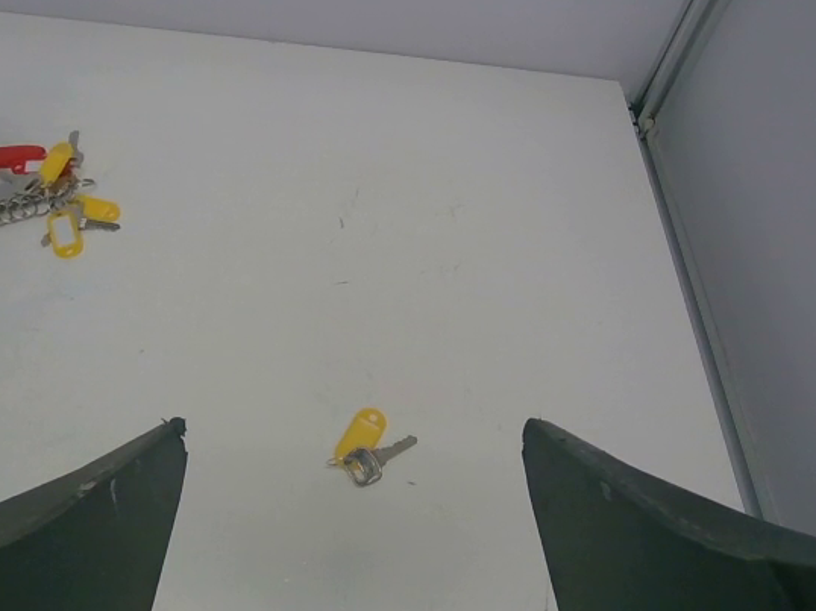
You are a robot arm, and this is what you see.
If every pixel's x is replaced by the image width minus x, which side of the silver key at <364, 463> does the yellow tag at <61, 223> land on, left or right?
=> Right.
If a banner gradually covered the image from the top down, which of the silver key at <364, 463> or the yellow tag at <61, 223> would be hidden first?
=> The yellow tag.
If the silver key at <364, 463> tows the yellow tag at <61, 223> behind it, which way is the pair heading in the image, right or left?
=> Right.
